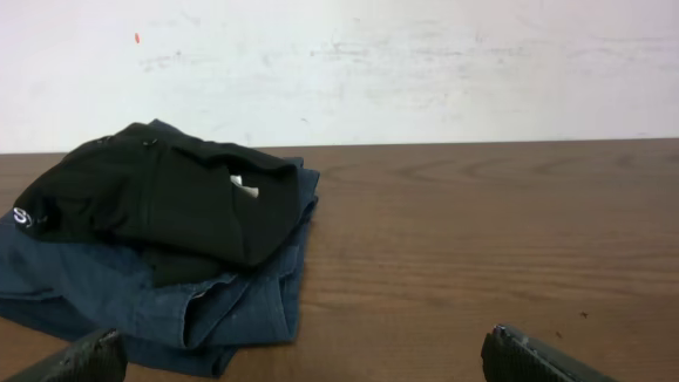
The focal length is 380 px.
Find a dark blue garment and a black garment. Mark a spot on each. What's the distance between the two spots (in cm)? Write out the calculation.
Dark blue garment: at (70, 288), depth ≈ 26.3 cm
Black garment: at (137, 191), depth ≈ 26.4 cm
Difference in the image plane ≈ 8.2 cm
Depth difference = 26.4 − 26.3 = 0.1 cm
Total distance = √(difference in the image plane² + depth difference²) = √(8.2² + 0.1²) = 8.2 cm
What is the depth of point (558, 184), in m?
0.506
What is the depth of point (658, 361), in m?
0.279
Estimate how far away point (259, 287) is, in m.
0.272
